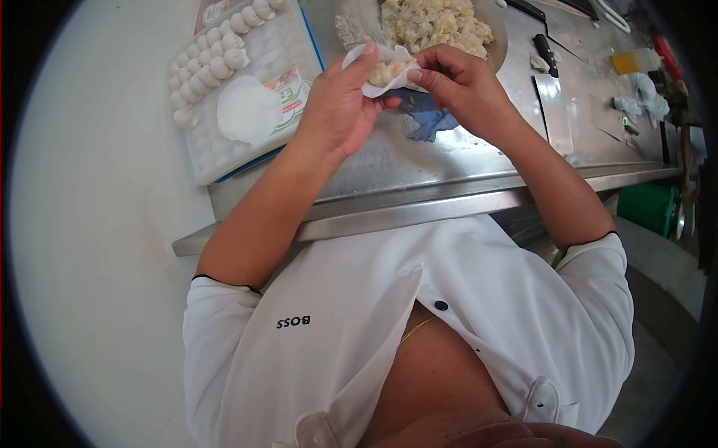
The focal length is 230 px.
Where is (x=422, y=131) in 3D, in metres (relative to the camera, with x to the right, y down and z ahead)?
(0.108, -0.152, 0.385)

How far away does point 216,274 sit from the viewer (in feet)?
0.73

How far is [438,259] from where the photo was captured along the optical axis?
0.660 feet

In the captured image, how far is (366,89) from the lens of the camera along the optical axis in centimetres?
20.8

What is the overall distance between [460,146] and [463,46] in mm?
189

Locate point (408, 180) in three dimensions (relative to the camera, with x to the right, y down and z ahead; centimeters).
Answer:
(8.4, -6.5, 41.5)

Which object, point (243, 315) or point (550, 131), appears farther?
point (550, 131)

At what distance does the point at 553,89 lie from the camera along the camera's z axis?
1.076 ft

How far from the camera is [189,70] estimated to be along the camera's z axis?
0.877 ft

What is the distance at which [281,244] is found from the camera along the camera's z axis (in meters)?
0.25

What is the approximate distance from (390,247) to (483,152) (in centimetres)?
30.4

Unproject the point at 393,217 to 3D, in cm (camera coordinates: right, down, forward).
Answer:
(3.7, 0.2, 27.7)

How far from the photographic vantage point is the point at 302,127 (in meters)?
0.20

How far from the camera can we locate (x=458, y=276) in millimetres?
178

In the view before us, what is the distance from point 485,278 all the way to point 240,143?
39.4cm

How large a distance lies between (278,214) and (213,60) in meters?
0.32

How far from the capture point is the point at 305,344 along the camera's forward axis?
0.495ft

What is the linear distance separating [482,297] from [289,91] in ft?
1.20

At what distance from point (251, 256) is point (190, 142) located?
30.5 cm
